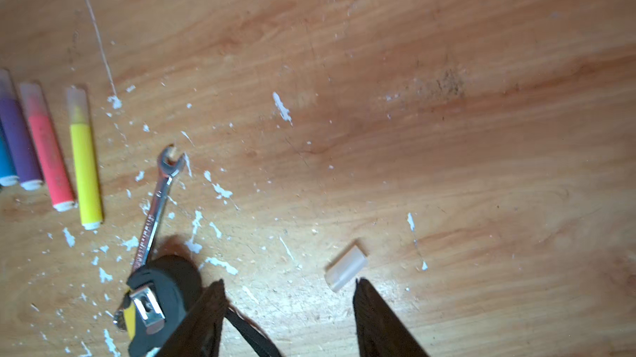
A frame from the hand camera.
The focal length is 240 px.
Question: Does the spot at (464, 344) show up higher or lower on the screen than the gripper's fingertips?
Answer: Lower

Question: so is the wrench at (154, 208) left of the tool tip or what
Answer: Yes

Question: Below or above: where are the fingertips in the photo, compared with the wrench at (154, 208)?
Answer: Below

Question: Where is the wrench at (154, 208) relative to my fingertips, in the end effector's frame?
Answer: 126 millimetres to the left, then 54 millimetres down, then 119 millimetres forward

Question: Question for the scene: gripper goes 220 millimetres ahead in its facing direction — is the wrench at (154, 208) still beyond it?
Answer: No

